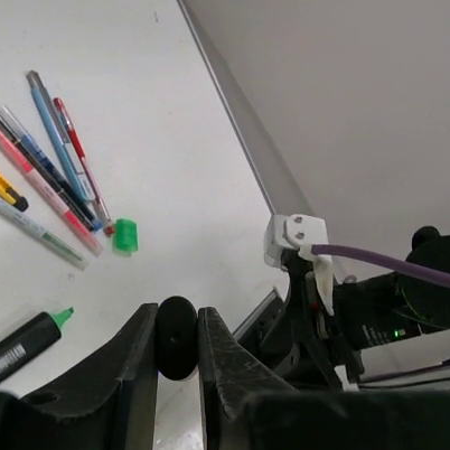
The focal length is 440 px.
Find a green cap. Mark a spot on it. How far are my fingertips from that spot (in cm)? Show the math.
Where the fingertips would meet: at (178, 313), depth ≈ 14.9 cm
Green cap: at (125, 235), depth ≈ 46.1 cm
Forward = object depth − fingertip depth = 46.1 − 14.9 = 31.2 cm
Right of the fingertips ≈ -6.8 cm
Down from the fingertips ≈ -4.8 cm
Distance = √(forward² + right² + down²) = √(31.2² + (-6.8)² + (-4.8)²) = 32.3 cm
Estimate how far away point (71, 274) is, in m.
0.406
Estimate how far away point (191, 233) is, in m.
0.582
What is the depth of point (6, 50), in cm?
42.2
